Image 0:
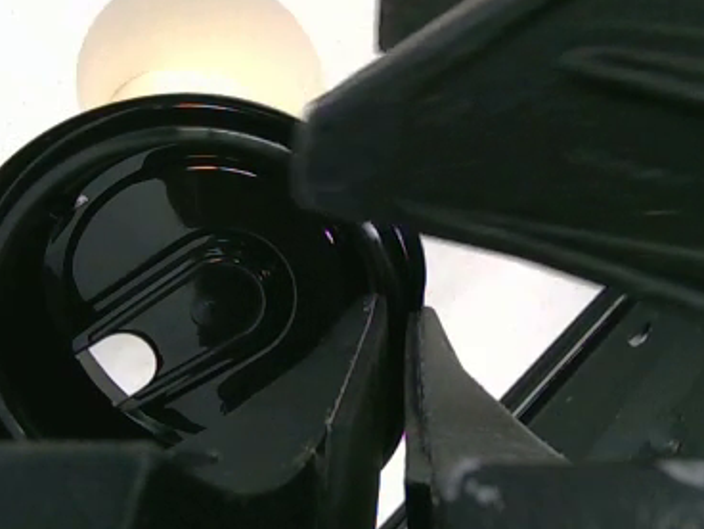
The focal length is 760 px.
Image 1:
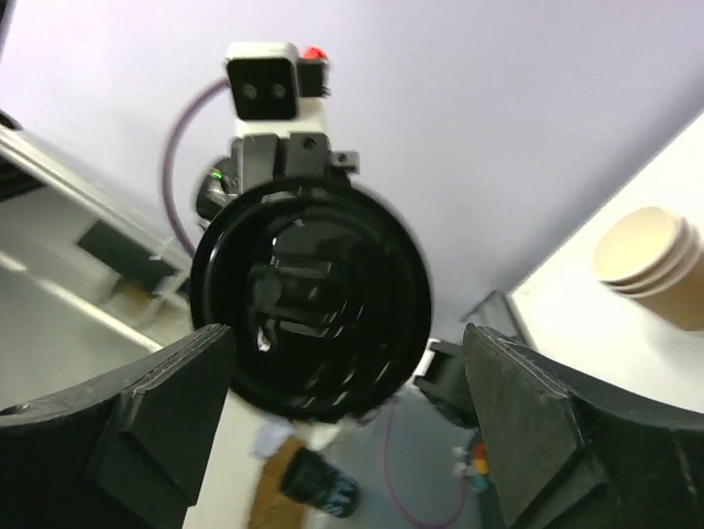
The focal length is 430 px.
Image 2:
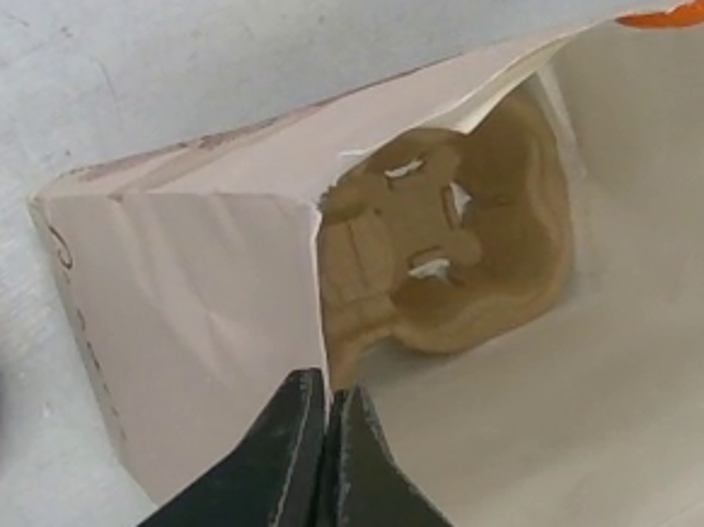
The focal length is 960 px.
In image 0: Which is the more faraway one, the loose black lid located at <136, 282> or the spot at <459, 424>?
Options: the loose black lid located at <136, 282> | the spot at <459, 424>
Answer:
the loose black lid located at <136, 282>
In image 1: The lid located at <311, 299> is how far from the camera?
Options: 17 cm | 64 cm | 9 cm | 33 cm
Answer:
17 cm
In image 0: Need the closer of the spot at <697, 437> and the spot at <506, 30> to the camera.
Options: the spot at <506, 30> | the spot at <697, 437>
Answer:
the spot at <506, 30>
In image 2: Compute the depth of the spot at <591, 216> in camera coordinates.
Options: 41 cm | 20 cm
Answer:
41 cm
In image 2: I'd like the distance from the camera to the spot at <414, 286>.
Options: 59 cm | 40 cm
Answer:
40 cm
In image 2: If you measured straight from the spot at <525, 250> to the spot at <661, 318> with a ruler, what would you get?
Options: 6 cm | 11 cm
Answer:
6 cm
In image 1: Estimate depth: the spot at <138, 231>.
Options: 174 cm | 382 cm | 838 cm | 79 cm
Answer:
79 cm
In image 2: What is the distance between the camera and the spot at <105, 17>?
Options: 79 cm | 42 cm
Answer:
42 cm
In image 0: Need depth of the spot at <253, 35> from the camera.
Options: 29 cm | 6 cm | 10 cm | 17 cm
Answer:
29 cm
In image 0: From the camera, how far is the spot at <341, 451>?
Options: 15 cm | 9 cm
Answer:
9 cm
